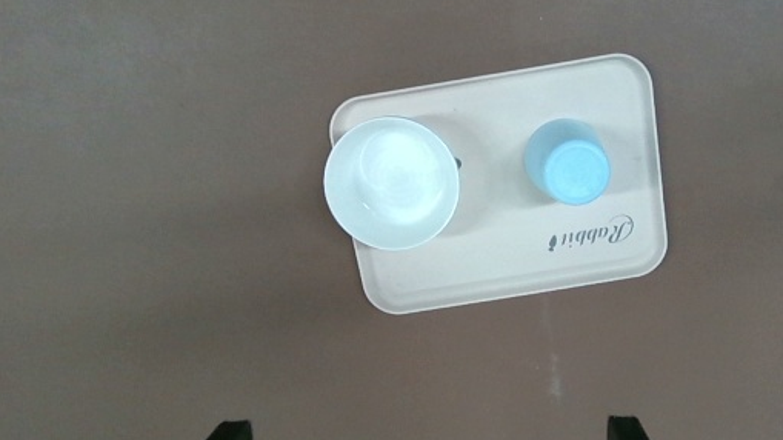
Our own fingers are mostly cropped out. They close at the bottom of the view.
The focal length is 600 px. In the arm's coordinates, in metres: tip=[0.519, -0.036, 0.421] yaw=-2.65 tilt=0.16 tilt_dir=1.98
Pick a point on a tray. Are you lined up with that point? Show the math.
Tray: at (513, 242)
Spot straight below the gripper: (465, 159)
Error right in the image ≈ 0.045 m
Error up in the image ≈ -0.083 m
Image right, in the arm's axes = (cos(yaw), sin(yaw)) = (cos(-2.65), sin(-2.65)) = (-0.882, -0.472)
Image up, in the arm's axes = (-sin(yaw), cos(yaw)) = (0.472, -0.882)
Move = error right · image right + error up · image up = 0.045 · (-0.882, -0.472) + (-0.083) · (0.472, -0.882) = (-0.079, 0.052) m
Target = tip + move = (0.519, -0.036) + (-0.079, 0.052) = (0.440, 0.016) m
Distance to move = √((-0.079)² + 0.052²) = 0.095 m
Lined up (within 0.02 m)? 0.095 ≥ 0.02, so no
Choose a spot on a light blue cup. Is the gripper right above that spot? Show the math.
Light blue cup: at (566, 165)
Spot straight below the gripper: (465, 159)
Error right in the image ≈ 0.086 m
Error up in the image ≈ 0.007 m
Image right, in the arm's axes = (cos(yaw), sin(yaw)) = (cos(-2.65), sin(-2.65)) = (-0.882, -0.472)
Image up, in the arm's axes = (-sin(yaw), cos(yaw)) = (0.472, -0.882)
Move = error right · image right + error up · image up = 0.086 · (-0.882, -0.472) + 0.007 · (0.472, -0.882) = (-0.073, -0.047) m
Target = tip + move = (0.519, -0.036) + (-0.073, -0.047) = (0.446, -0.083) m
Distance to move = √((-0.073)² + (-0.047)²) = 0.087 m
Lined up (within 0.02 m)? 0.087 ≥ 0.02, so no
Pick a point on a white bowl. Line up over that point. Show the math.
White bowl: at (393, 173)
Spot straight below the gripper: (465, 159)
Error right in the image ≈ -0.068 m
Error up in the image ≈ -0.008 m
Image right, in the arm's axes = (cos(yaw), sin(yaw)) = (cos(-2.65), sin(-2.65)) = (-0.882, -0.472)
Image up, in the arm's axes = (-sin(yaw), cos(yaw)) = (0.472, -0.882)
Move = error right · image right + error up · image up = -0.068 · (-0.882, -0.472) + (-0.008) · (0.472, -0.882) = (0.056, 0.039) m
Target = tip + move = (0.519, -0.036) + (0.056, 0.039) = (0.575, 0.003) m
Distance to move = √(0.056² + 0.039²) = 0.068 m
Lined up before moving (within 0.02 m)? 0.068 ≥ 0.02, so no
